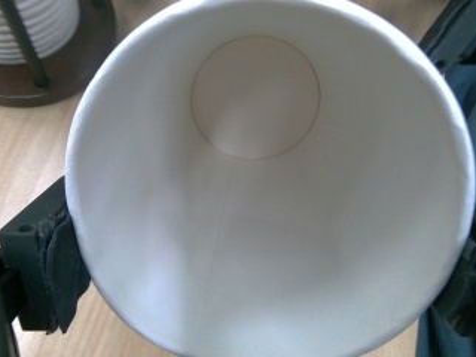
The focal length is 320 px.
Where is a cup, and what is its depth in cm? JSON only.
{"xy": [264, 185], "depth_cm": 13.5}
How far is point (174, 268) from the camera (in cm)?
9.3
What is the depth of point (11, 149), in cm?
17.7
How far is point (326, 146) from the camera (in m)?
0.12
